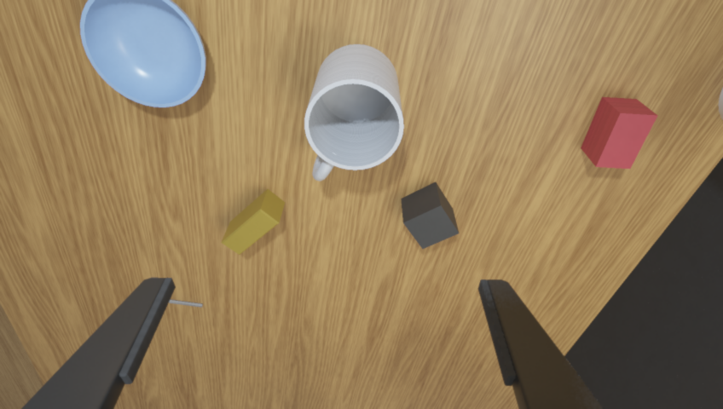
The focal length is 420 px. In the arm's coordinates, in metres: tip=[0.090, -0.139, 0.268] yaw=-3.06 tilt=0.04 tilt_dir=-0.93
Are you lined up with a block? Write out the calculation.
Block: pixel (429, 216)
Spot straight below the gripper: (356, 36)
Gap right in the image ≈ 0.072 m
Gap up in the image ≈ -0.153 m
Image right, in the arm's axes = (cos(yaw), sin(yaw)) = (cos(-3.06), sin(-3.06)) = (-0.997, -0.082)
Image up, in the arm's axes = (-sin(yaw), cos(yaw)) = (0.082, -0.997)
Move = gap right * image right + gap up * image up = 0.072 * (-0.997, -0.082) + (-0.153) * (0.082, -0.997) = (-0.084, 0.147) m
Goal = tip + move = (0.090, -0.139) + (-0.084, 0.147) = (0.006, 0.008) m
Length of the move = sqrt((-0.084)^2 + 0.147^2) = 0.169 m
Lined up (within 0.02 m)? 0.169 >= 0.02, so no
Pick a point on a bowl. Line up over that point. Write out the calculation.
Bowl: pixel (144, 49)
Spot straight below the gripper: (356, 36)
Gap right in the image ≈ -0.176 m
Gap up in the image ≈ -0.013 m
Image right, in the arm's axes = (cos(yaw), sin(yaw)) = (cos(-3.06), sin(-3.06)) = (-0.997, -0.082)
Image up, in the arm's axes = (-sin(yaw), cos(yaw)) = (0.082, -0.997)
Move = gap right * image right + gap up * image up = -0.176 * (-0.997, -0.082) + (-0.013) * (0.082, -0.997) = (0.174, 0.027) m
Goal = tip + move = (0.090, -0.139) + (0.174, 0.027) = (0.264, -0.112) m
Length of the move = sqrt(0.174^2 + 0.027^2) = 0.176 m
Lined up already (within 0.02 m)? 0.176 >= 0.02, so no
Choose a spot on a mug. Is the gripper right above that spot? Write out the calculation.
Mug: pixel (354, 111)
Spot straight below the gripper: (356, 36)
Gap right in the image ≈ -0.001 m
Gap up in the image ≈ -0.064 m
Image right, in the arm's axes = (cos(yaw), sin(yaw)) = (cos(-3.06), sin(-3.06)) = (-0.997, -0.082)
Image up, in the arm's axes = (-sin(yaw), cos(yaw)) = (0.082, -0.997)
Move = gap right * image right + gap up * image up = -0.001 * (-0.997, -0.082) + (-0.064) * (0.082, -0.997) = (-0.004, 0.064) m
Goal = tip + move = (0.090, -0.139) + (-0.004, 0.064) = (0.086, -0.075) m
Length of the move = sqrt((-0.004)^2 + 0.064^2) = 0.064 m
Lined up (within 0.02 m)? 0.064 >= 0.02, so no
